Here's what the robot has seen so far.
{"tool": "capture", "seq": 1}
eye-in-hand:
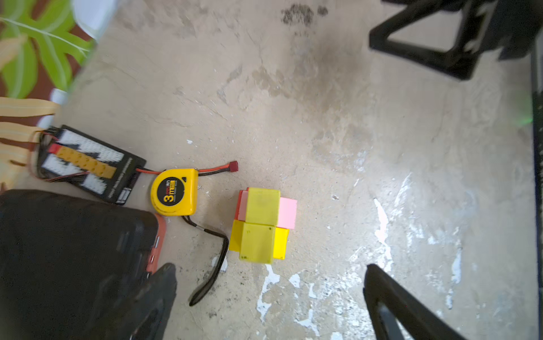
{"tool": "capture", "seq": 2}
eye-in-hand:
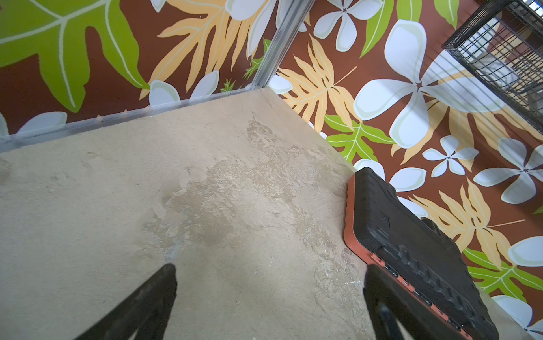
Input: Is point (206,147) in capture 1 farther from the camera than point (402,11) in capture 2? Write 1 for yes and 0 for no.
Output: 0
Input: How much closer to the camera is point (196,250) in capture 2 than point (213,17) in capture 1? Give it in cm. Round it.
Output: 15
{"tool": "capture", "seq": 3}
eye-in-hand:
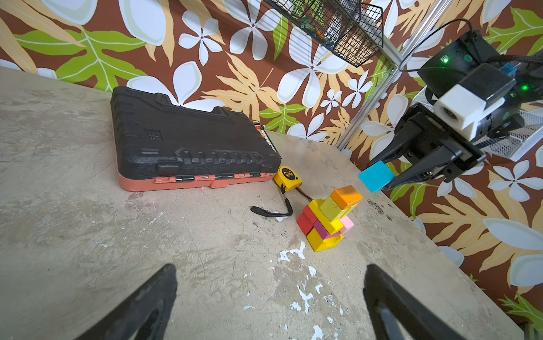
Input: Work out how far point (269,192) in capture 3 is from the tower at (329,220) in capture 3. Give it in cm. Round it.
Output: 13
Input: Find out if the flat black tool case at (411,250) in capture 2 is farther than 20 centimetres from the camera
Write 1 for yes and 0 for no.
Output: 1
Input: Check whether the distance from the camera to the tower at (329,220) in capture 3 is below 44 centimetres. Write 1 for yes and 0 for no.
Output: 1
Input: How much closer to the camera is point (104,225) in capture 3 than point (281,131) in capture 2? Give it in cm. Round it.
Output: 22
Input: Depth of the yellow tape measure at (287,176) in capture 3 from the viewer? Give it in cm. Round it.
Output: 42
